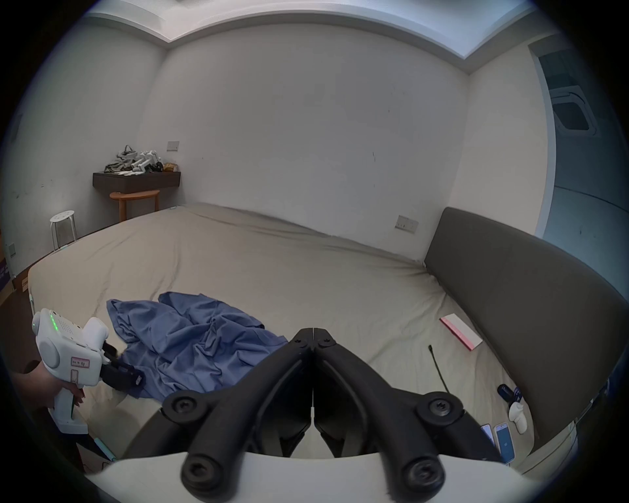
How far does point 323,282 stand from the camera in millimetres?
745

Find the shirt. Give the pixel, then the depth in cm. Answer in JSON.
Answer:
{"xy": [190, 343], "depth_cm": 30.3}

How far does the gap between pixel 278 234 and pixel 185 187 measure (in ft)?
3.640

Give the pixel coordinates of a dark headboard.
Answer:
(528, 288)

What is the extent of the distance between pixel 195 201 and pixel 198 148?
48.7cm

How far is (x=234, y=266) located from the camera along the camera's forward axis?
2.235ft

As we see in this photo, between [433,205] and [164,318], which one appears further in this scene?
[433,205]

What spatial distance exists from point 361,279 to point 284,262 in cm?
36.4

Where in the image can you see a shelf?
[135, 180]

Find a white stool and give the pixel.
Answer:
(62, 216)

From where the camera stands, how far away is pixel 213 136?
3.933 ft

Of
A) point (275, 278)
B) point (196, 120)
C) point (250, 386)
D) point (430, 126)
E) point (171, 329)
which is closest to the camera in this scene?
point (250, 386)

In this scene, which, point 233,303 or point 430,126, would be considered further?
point 430,126

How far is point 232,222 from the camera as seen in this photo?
3.624 ft

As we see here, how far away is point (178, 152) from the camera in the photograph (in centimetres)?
125.9

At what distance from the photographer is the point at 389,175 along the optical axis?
1193mm

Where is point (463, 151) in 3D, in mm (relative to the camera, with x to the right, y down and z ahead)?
(1167, -791, 999)

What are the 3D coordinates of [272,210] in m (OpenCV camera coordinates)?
(-0.325, -0.322, 1.377)

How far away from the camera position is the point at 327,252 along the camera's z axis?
40.95 inches

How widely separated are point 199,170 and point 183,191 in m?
0.277

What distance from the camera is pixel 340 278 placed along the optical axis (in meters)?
0.804
